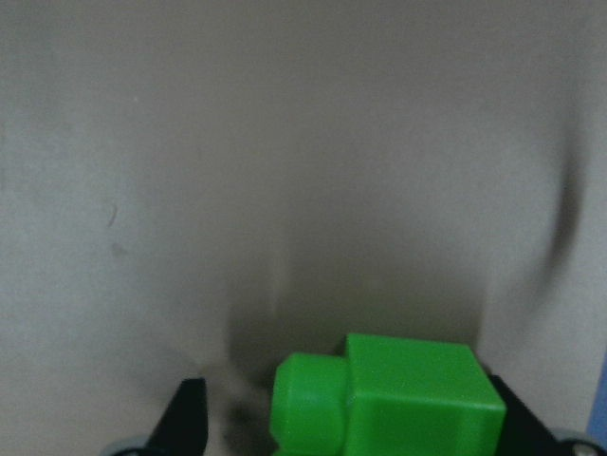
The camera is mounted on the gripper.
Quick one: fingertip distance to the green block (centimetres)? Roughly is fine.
roughly 5cm
